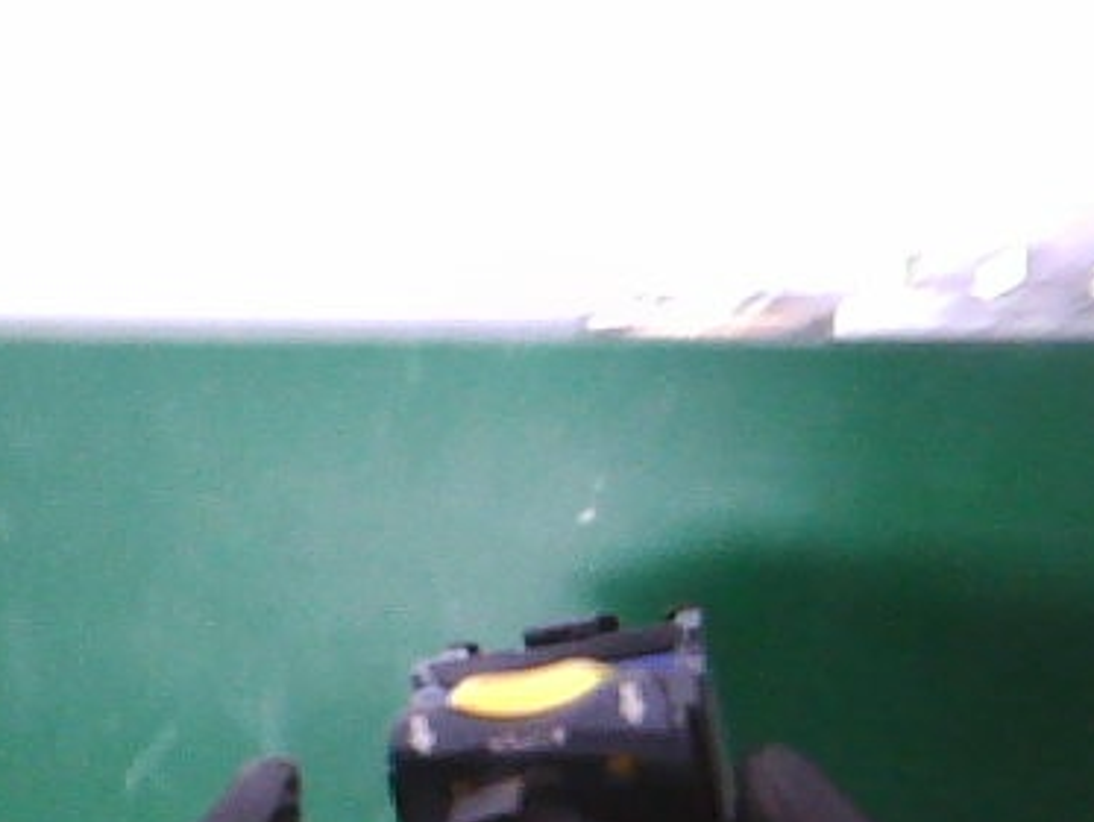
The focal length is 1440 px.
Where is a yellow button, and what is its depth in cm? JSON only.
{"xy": [535, 691], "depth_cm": 11.6}
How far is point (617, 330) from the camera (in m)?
0.190
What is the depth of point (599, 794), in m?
0.110
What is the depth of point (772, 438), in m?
0.186
